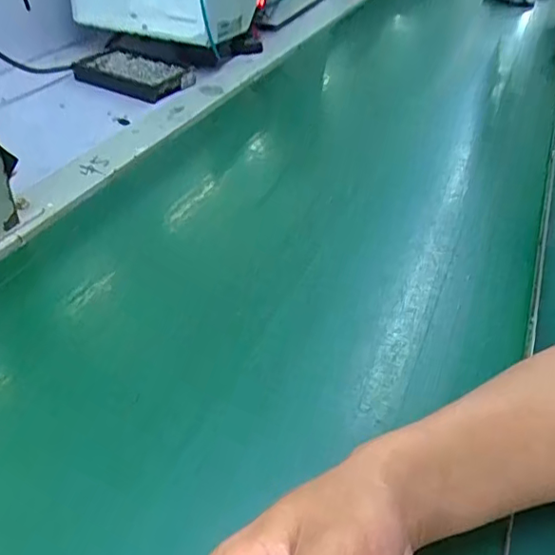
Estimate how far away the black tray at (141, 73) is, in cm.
75.4
